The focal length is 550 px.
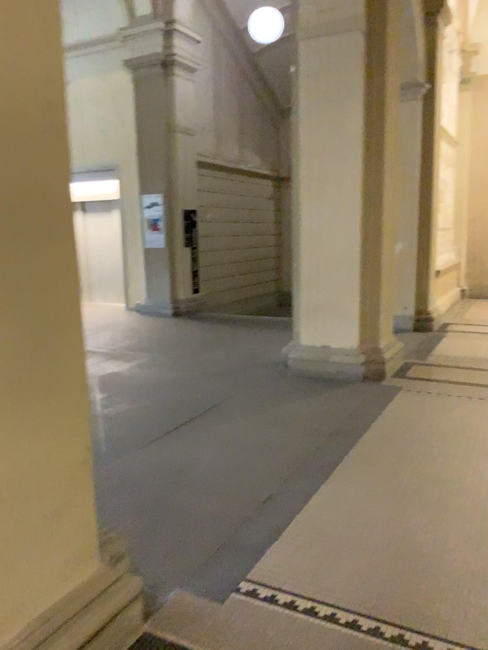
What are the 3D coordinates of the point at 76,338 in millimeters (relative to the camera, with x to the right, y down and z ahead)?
(-525, 46, 1701)

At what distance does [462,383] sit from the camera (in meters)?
4.84

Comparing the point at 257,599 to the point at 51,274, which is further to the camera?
the point at 257,599

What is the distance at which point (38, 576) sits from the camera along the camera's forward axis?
163 centimetres

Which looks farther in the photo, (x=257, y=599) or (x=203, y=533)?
(x=203, y=533)

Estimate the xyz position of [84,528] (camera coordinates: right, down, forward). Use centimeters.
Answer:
(-53, 67, 179)

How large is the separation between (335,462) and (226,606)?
1412mm

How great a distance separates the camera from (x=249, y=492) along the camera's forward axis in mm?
2945

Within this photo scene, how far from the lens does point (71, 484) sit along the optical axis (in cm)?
173

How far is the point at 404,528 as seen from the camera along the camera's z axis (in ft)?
8.30

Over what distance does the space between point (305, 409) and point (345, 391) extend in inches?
24.3

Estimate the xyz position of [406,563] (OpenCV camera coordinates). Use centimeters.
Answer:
(67, 100, 227)

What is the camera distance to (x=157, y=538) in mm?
2545

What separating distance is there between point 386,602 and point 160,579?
90 cm

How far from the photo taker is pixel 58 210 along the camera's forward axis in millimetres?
1604

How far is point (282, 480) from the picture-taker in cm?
308

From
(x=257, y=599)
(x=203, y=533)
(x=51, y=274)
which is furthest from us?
(x=203, y=533)

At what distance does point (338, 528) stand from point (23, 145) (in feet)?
6.78

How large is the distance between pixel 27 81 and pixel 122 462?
2403 mm

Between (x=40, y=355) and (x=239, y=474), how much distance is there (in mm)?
1850

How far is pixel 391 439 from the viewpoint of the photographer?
3.61m

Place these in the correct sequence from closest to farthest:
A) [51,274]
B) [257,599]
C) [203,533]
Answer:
1. [51,274]
2. [257,599]
3. [203,533]
